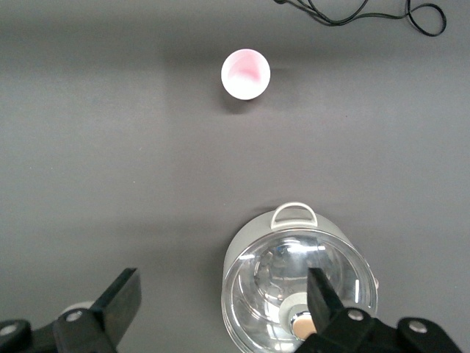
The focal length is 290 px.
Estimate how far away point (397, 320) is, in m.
0.58
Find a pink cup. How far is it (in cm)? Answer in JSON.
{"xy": [245, 73], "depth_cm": 49.5}
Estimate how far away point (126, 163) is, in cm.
55.0
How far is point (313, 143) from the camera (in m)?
0.54
